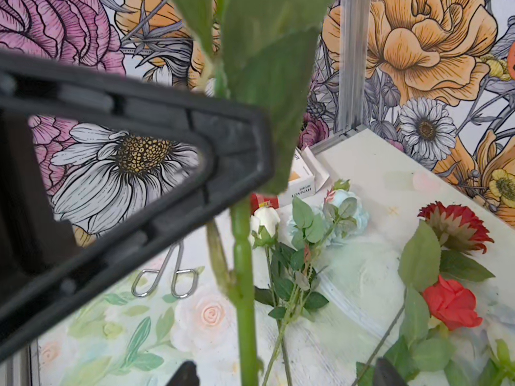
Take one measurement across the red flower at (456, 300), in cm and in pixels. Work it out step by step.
Physical size ≈ 5.3 cm
Opposite edges: (441, 321), (466, 288)
Size in pixels = √((466 − 441)² + (321 − 288)²) = 41 px
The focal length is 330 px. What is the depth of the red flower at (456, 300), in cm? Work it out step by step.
Depth = focal length × physical size ÷ size in pixels = 330 × 5.3 ÷ 41 = 42.7 cm
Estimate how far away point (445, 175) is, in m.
0.619
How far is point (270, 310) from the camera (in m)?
0.447
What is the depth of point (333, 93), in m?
0.706
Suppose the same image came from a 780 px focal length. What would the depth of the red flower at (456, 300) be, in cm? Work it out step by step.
Depth = focal length × physical size ÷ size in pixels = 780 × 5.3 ÷ 41 = 100.8 cm
